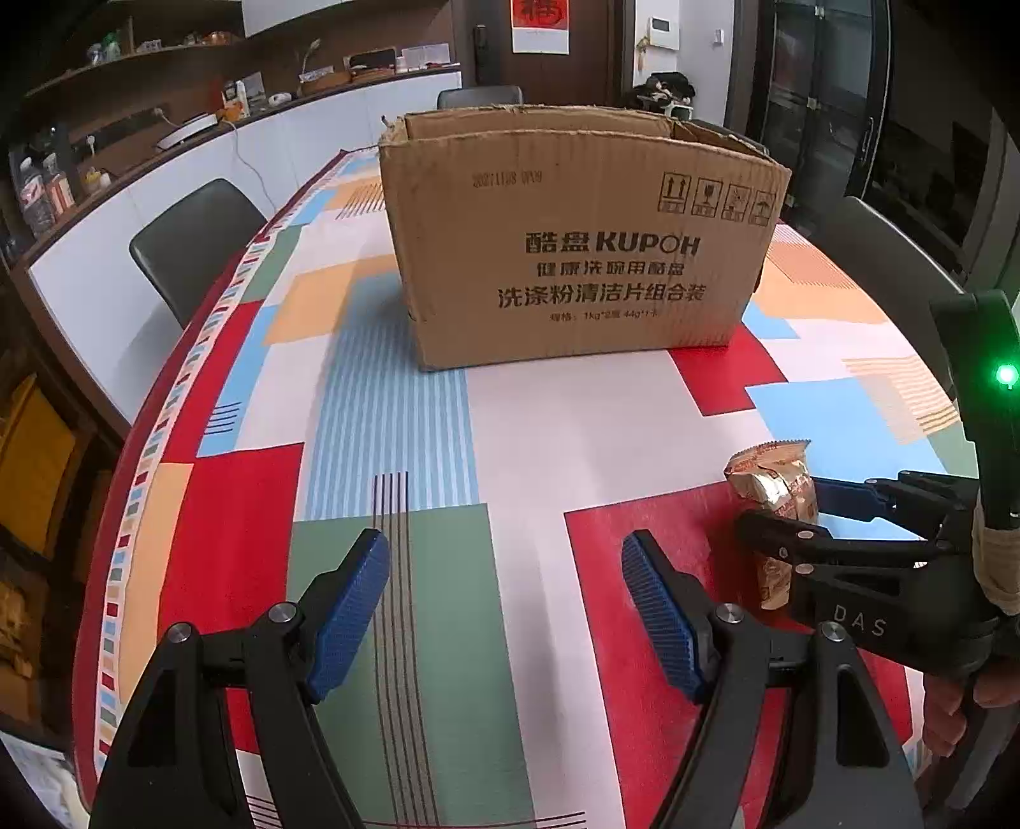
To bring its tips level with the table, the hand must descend 5.4 centimeters.
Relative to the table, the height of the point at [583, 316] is 3.7 centimeters.
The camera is 17.9 centimeters above the table.
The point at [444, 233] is 10.0 centimeters above the table.
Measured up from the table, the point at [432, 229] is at 10.3 centimeters.
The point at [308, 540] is 0.0 centimeters above the table.
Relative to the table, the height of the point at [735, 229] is 10.3 centimeters.
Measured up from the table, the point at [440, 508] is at 0.0 centimeters.
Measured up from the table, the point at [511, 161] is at 13.5 centimeters.
